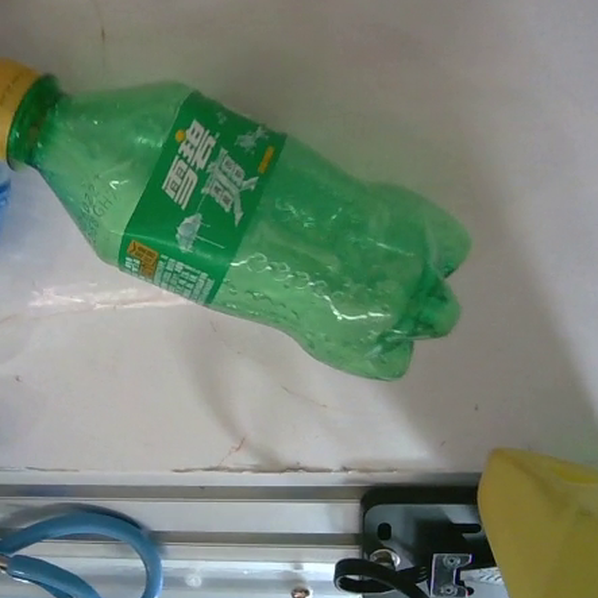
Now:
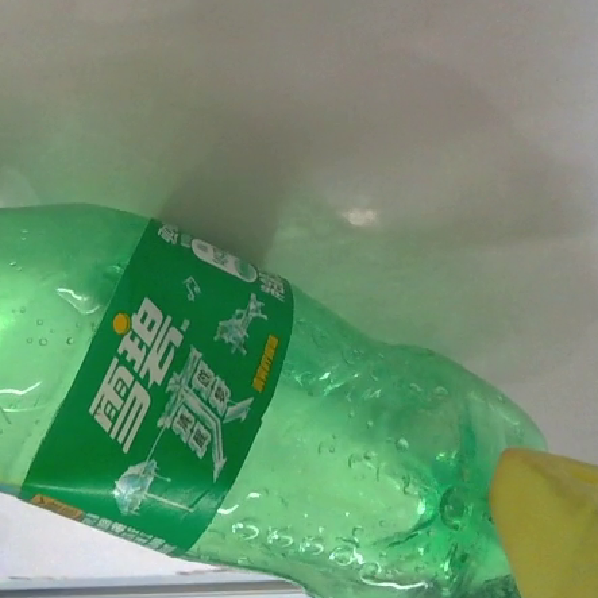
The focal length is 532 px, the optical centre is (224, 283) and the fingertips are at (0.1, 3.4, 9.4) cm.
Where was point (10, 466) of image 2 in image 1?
[116, 223]
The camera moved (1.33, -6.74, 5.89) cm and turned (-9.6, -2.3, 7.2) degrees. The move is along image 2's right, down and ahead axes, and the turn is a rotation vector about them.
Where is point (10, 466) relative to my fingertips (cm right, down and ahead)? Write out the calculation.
Match in image 1: (116, 223)
Lens distortion: small
With the camera's turn undone = (116, 223) rotated by (9.6, 2.3, -7.2) degrees = (123, 144)
Disparity in y = 144 - 466 = -322 px
Pixels from centre = 144 - 283 = -139 px
Depth = (focal length · move down - pixels from centre · move ahead) / disparity = (532 · (-6.74) - (-139) · 5.89) / (-322) = (-3585.68 - (-818.71)) / (-322) = -2766.97 / (-322) = 8.6 cm
Right of the camera = (x - centre x) · depth / focal length = (10 - 224) · 8.6 / 532 = -3.5 cm
Down from the camera = (y - centre y) · depth / focal length = (466 - 283) · 8.6 / 532 = 3.0 cm
Offset = (right, down, depth) - fingertips = (-3.5, 3.0, 8.6) - (0.1, 3.4, 9.4) = (-3.6, -0.4, -0.8) cm
Would the fingertips close on that exact spot? maybe
